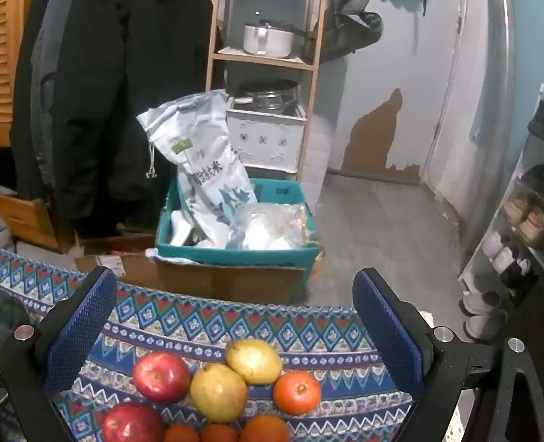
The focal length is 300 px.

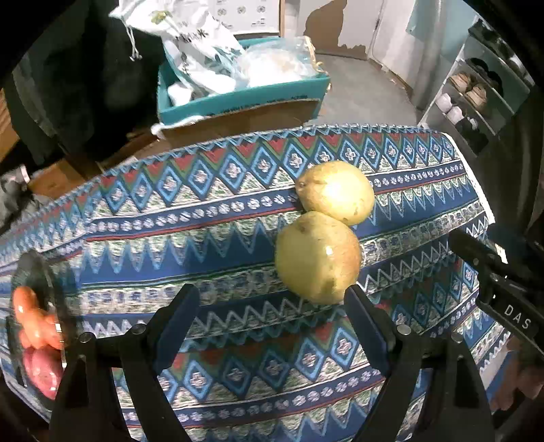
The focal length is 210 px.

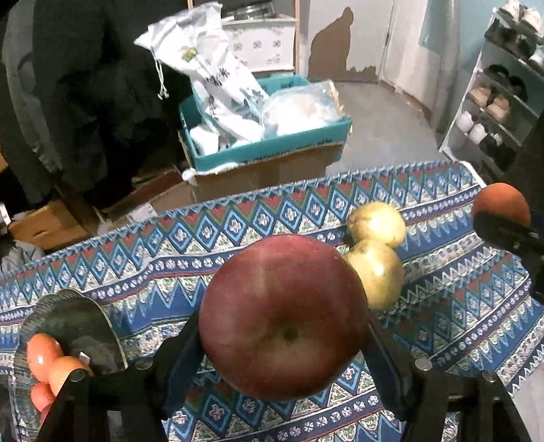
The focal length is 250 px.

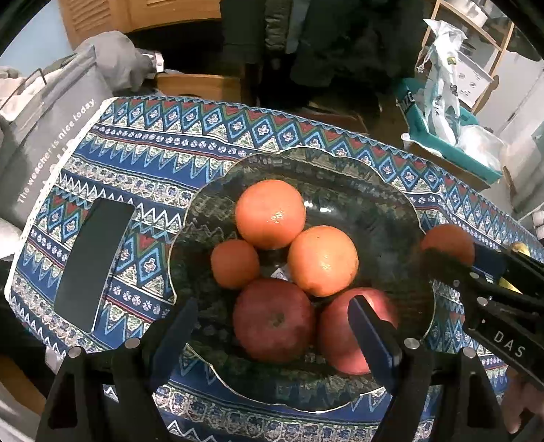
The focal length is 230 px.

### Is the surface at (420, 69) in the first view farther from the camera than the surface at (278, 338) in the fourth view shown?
yes

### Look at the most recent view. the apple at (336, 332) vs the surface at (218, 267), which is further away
surface at (218, 267)

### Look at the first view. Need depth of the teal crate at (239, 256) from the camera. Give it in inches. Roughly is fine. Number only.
24

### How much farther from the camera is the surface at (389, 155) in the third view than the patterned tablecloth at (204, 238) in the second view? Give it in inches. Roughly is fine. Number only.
33

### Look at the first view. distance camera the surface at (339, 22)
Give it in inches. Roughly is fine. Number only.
27

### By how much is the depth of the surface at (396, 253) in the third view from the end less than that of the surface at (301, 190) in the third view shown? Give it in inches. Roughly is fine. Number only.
5

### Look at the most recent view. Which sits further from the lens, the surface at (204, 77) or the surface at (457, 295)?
surface at (204, 77)

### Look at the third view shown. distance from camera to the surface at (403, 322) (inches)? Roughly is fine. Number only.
10

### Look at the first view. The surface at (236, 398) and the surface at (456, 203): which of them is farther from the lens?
surface at (456, 203)

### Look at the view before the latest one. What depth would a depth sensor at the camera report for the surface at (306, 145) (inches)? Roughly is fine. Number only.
20

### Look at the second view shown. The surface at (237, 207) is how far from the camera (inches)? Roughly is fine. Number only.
8

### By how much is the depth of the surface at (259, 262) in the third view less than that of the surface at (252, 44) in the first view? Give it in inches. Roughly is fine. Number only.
25

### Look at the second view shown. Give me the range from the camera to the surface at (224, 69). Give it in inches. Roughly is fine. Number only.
13

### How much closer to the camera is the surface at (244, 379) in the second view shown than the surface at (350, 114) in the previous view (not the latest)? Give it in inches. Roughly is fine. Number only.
43

